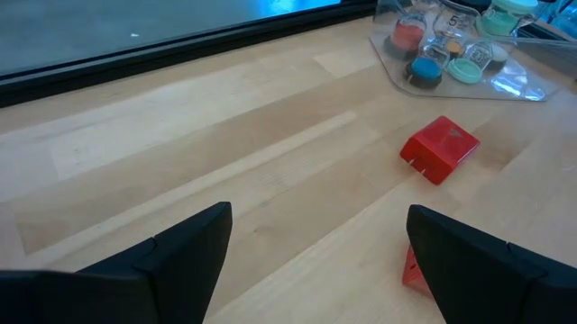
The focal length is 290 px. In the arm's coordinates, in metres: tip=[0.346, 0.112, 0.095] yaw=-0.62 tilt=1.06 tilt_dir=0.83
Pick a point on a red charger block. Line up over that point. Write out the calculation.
Red charger block: pixel (442, 144)
Spot straight below the gripper: (275, 295)
Gap right in the image ≈ 0.142 m
Gap up in the image ≈ 0.127 m
Image right, in the arm's axes = (cos(yaw), sin(yaw)) = (cos(-0.62), sin(-0.62)) = (0.814, -0.581)
Image up, in the arm's axes = (-sin(yaw), cos(yaw)) = (0.581, 0.814)
Move = gap right × image right + gap up × image up = 0.142 × (0.814, -0.581) + 0.127 × (0.581, 0.814) = (0.189, 0.021) m
Goal = tip + move = (0.346, 0.112) + (0.189, 0.021) = (0.535, 0.133) m
Length of the move = √(0.189² + 0.021²) = 0.190 m
Lined up already (within 0.02 m)? 0.190 ≥ 0.02, so no
